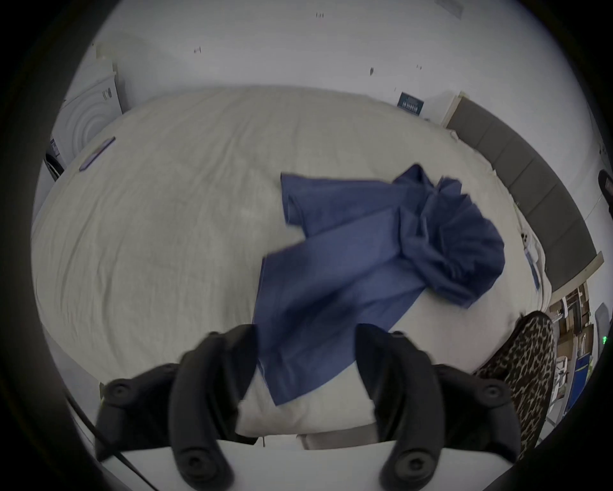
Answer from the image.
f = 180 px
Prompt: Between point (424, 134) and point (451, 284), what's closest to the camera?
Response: Point (451, 284).

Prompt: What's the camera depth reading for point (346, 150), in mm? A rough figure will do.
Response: Approximately 317 mm.

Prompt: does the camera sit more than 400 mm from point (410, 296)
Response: No.

